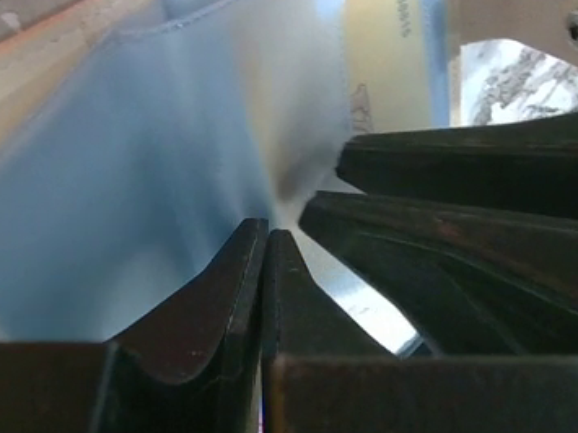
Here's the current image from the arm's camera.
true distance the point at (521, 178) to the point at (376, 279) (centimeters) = 3.7
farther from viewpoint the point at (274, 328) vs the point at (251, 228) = point at (251, 228)
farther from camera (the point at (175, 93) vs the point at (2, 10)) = point at (175, 93)
